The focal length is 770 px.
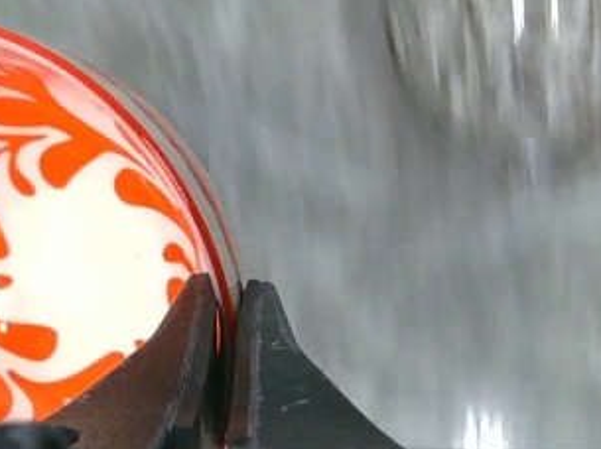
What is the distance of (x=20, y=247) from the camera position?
173 millimetres

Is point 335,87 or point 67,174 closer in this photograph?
point 67,174

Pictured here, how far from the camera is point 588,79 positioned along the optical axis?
0.34 meters

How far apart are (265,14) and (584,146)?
152 mm

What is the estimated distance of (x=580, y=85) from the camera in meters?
0.34

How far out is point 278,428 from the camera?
0.08 metres

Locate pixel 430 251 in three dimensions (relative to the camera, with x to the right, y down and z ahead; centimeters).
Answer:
(5.5, 1.1, 33.1)

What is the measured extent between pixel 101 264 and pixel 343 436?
104mm

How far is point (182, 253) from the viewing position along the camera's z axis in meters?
0.16

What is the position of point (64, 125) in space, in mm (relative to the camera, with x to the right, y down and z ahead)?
(-50, -21, 162)

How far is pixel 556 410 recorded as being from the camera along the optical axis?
0.32 meters

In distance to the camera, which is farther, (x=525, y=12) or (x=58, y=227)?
(x=525, y=12)

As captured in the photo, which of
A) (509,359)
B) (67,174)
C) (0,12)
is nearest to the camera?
(67,174)

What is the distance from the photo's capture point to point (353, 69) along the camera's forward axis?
1.126ft

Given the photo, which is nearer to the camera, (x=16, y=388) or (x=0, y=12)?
(x=16, y=388)

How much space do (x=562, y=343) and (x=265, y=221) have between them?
0.13 metres

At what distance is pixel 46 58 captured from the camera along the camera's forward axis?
131 mm

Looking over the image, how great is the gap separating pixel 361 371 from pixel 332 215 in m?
0.07

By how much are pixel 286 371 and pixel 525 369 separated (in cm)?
24.8

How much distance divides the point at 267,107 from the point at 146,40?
0.207 feet

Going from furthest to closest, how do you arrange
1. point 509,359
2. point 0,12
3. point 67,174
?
point 0,12, point 509,359, point 67,174

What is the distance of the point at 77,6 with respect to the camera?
34.6 cm

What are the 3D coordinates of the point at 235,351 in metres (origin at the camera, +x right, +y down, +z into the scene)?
(-0.009, 0.018, 0.111)
